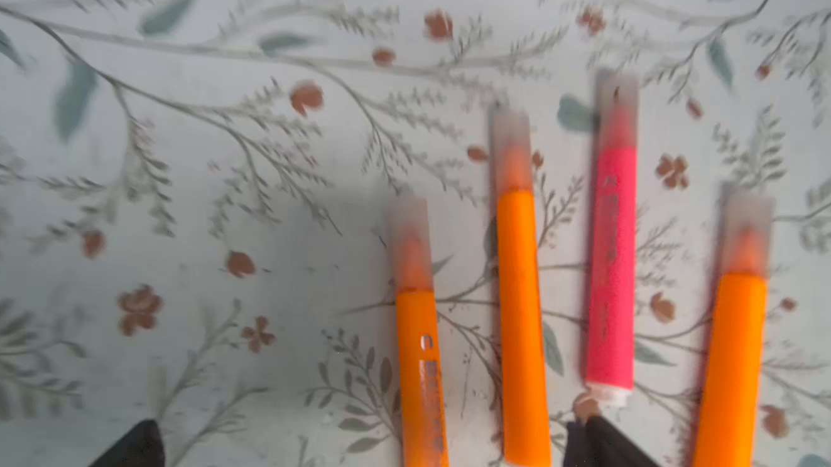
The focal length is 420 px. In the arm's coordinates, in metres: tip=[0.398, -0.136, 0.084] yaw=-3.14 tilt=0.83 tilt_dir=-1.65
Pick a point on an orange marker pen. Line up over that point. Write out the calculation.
Orange marker pen: at (525, 393)
Going straight down, the gripper lands at: (350, 417)
Error right in the picture ≈ 0.060 m
Error up in the picture ≈ 0.007 m
Picture right, in the arm's axes = (cos(yaw), sin(yaw)) = (cos(-3.14), sin(-3.14)) = (-1.000, -0.002)
Picture up, in the arm's axes = (-sin(yaw), cos(yaw)) = (0.002, -1.000)
Move = error right × picture right + error up × picture up = 0.060 × (-1.000, -0.002) + 0.007 × (0.002, -1.000) = (-0.060, -0.007) m
Target = tip + move = (0.398, -0.136) + (-0.060, -0.007) = (0.338, -0.143) m
Distance to move = √((-0.060)² + (-0.007)²) = 0.060 m
Lined up to begin with (within 0.02 m)? 0.060 ≥ 0.02, so no
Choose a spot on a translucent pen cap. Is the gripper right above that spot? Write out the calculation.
Translucent pen cap: at (747, 209)
Going straight down, the gripper lands at: (350, 417)
Error right in the picture ≈ 0.178 m
Error up in the picture ≈ 0.077 m
Picture right, in the arm's axes = (cos(yaw), sin(yaw)) = (cos(-3.14), sin(-3.14)) = (-1.000, -0.002)
Picture up, in the arm's axes = (-sin(yaw), cos(yaw)) = (0.002, -1.000)
Move = error right × picture right + error up × picture up = 0.178 × (-1.000, -0.002) + 0.077 × (0.002, -1.000) = (-0.178, -0.077) m
Target = tip + move = (0.398, -0.136) + (-0.178, -0.077) = (0.220, -0.213) m
Distance to move = √((-0.178)² + (-0.077)²) = 0.194 m
Lined up (within 0.02 m)? 0.194 ≥ 0.02, so no
